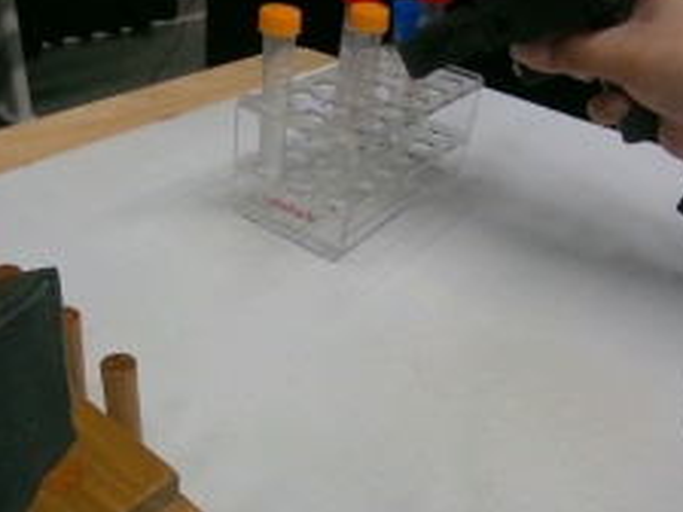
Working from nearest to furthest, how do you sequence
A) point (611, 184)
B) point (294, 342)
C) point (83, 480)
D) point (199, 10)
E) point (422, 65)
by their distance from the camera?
point (83, 480), point (294, 342), point (422, 65), point (611, 184), point (199, 10)

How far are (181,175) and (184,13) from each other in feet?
8.420

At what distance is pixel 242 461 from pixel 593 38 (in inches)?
10.46

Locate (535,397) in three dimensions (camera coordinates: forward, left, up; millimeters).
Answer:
(305, -89, -65)

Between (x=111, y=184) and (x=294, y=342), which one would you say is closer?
(x=294, y=342)

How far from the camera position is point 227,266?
35.8 cm

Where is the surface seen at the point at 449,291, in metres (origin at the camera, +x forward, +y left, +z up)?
(0.366, -0.059, -0.019)

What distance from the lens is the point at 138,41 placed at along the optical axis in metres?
2.513

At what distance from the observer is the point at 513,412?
294 millimetres

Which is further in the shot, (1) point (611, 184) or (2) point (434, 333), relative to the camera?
(1) point (611, 184)

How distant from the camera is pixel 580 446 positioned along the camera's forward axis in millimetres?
282

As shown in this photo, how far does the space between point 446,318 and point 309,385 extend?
0.090m

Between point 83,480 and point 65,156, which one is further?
point 65,156

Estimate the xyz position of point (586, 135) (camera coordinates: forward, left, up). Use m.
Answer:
(0.578, -0.211, 0.103)

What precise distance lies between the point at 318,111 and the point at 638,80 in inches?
6.49

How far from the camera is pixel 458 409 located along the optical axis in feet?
0.956

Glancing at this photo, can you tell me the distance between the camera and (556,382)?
31.4cm

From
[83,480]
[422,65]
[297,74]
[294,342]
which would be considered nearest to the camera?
[83,480]

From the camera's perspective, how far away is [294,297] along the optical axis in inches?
13.54

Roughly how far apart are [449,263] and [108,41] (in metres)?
2.424

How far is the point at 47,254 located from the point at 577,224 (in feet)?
1.076

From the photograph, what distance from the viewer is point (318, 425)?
274 mm

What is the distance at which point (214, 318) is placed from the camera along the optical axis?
0.322m
